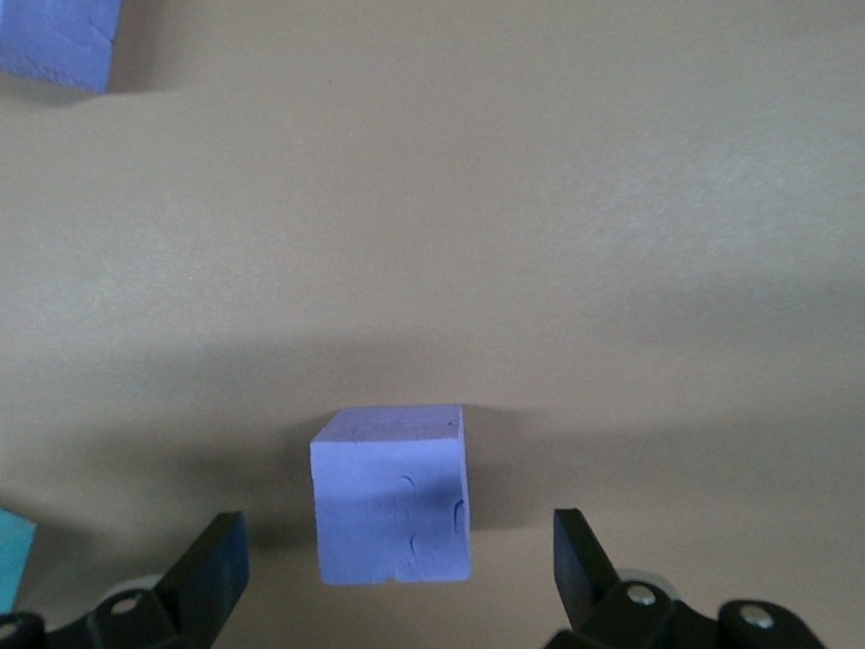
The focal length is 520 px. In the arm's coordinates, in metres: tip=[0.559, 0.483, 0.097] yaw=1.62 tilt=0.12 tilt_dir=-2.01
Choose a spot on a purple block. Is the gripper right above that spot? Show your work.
Purple block: pixel (388, 465)
Going straight down, the gripper lands at: (416, 477)
Error right in the image ≈ -0.011 m
Error up in the image ≈ 0.005 m
Image right, in the arm's axes = (cos(yaw), sin(yaw)) = (cos(1.62), sin(1.62)) = (-0.049, 0.999)
Image up, in the arm's axes = (-sin(yaw), cos(yaw)) = (-0.999, -0.049)
Move = error right × image right + error up × image up = -0.011 × (-0.049, 0.999) + 0.005 × (-0.999, -0.049) = (-0.004, -0.011) m
New position = tip + move = (0.559, 0.483) + (-0.004, -0.011) = (0.555, 0.472) m
Length of the move = √((-0.004)² + (-0.011)²) = 0.012 m
Lined up (within 0.02 m)? 0.012 < 0.02, so yes
